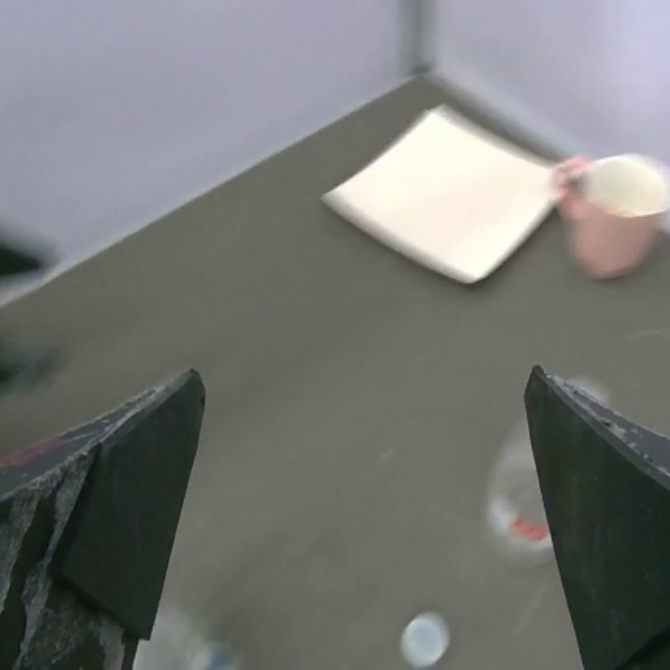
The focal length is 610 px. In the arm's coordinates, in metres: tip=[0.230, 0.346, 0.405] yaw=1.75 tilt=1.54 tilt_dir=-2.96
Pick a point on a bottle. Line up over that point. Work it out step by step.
Bottle: pixel (516, 518)
Where the gripper would land: (383, 651)
Error right in the picture ~ 0.093 m
Error up in the picture ~ 0.064 m
Picture right, in the arm's axes = (cos(yaw), sin(yaw)) = (cos(1.75), sin(1.75)) = (-0.178, 0.984)
Picture up, in the arm's axes = (-sin(yaw), cos(yaw)) = (-0.984, -0.178)
Move = error right * picture right + error up * picture up = 0.093 * (-0.178, 0.984) + 0.064 * (-0.984, -0.178) = (-0.080, 0.080) m
Target = tip + move = (0.230, 0.346) + (-0.080, 0.080) = (0.150, 0.426) m
Length of the move = sqrt((-0.080)**2 + 0.080**2) = 0.113 m
Lined up already (within 0.02 m)? 0.113 >= 0.02, so no
